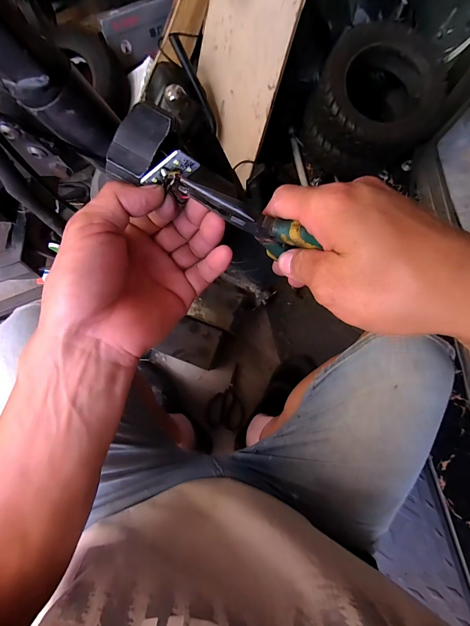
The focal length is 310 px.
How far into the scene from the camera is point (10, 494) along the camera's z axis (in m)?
0.197

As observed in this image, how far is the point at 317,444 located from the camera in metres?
0.399

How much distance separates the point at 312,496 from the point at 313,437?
73mm

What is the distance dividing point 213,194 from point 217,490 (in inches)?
12.16

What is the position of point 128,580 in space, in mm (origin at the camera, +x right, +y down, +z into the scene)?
(-77, 195, 223)

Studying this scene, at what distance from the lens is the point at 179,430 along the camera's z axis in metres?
0.629

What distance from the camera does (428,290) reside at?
14.4 centimetres

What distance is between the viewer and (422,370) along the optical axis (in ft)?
1.109

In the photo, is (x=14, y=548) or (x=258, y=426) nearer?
(x=14, y=548)

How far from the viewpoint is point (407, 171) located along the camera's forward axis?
0.801 meters

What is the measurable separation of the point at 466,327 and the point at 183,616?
24.5 cm

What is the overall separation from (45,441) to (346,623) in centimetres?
23.2

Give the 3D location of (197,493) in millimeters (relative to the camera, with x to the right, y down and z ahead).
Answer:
(-42, 203, 344)

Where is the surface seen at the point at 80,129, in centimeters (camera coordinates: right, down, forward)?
(-10.9, -13.0, 21.6)

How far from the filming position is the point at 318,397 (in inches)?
16.52

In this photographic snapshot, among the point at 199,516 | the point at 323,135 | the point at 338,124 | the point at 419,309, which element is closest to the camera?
the point at 419,309

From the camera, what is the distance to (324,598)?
0.220 meters

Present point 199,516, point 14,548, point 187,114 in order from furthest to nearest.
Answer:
point 199,516, point 187,114, point 14,548

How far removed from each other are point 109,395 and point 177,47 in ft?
2.654

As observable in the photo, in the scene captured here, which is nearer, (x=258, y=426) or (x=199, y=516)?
(x=199, y=516)

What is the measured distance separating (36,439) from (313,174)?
0.888 meters

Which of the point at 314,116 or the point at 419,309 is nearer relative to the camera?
the point at 419,309

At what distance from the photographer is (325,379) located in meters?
0.424
